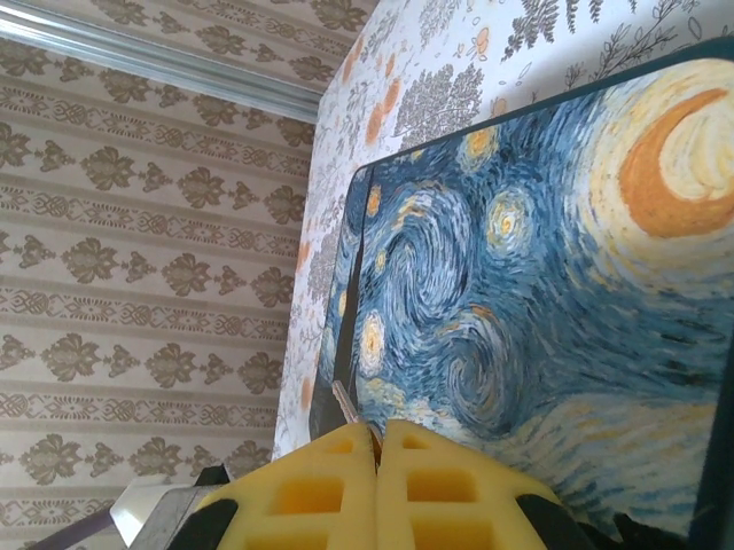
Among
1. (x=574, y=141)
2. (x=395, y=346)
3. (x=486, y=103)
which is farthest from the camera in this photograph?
(x=486, y=103)

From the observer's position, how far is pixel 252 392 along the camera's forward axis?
0.722 m

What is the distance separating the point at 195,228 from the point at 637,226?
0.719 metres

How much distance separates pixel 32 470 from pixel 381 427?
70.3cm

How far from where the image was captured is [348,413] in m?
0.161

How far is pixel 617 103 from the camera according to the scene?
79 mm

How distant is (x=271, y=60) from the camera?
688mm

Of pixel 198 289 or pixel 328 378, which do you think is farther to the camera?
pixel 198 289

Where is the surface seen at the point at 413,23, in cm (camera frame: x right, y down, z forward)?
(3.6, -21.2, 37.4)

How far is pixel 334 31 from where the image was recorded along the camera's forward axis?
0.607m

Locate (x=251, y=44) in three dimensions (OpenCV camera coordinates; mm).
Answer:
(-175, -340, 655)

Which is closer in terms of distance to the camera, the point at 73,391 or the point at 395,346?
the point at 395,346

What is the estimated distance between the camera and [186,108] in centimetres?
71.8

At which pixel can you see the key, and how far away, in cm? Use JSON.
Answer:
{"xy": [348, 403], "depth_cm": 16.3}

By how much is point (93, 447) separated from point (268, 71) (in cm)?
62.9

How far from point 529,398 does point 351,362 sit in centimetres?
9.2

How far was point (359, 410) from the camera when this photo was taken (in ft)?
0.509

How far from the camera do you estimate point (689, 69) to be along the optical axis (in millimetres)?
68
